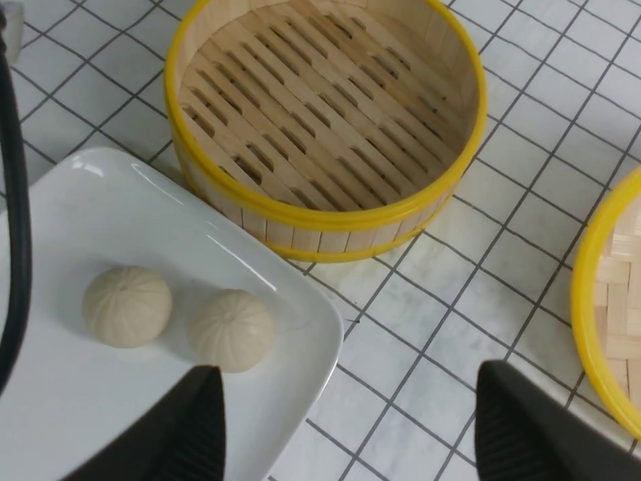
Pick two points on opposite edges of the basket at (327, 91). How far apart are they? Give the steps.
Physical span: about 20.3 cm
Opposite edges: (172, 130), (482, 130)
Span in pixels = 482 - 172 = 310 px
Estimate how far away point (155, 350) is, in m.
0.39
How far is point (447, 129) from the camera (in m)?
0.45
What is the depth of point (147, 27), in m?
0.50
